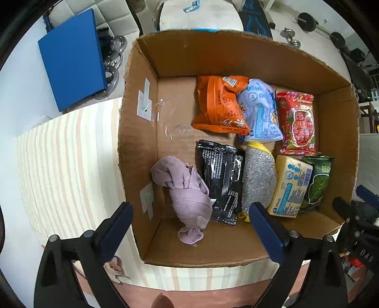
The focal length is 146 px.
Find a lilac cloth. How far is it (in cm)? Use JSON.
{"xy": [187, 194], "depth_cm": 17.1}
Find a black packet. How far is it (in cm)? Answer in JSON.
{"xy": [221, 179], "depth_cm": 19.5}
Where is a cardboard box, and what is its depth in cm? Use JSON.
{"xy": [140, 147], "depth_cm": 15.5}
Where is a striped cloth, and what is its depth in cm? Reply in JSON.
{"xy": [71, 165], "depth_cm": 23.1}
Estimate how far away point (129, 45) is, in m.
0.462
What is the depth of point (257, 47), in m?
0.114
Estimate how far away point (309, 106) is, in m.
0.168
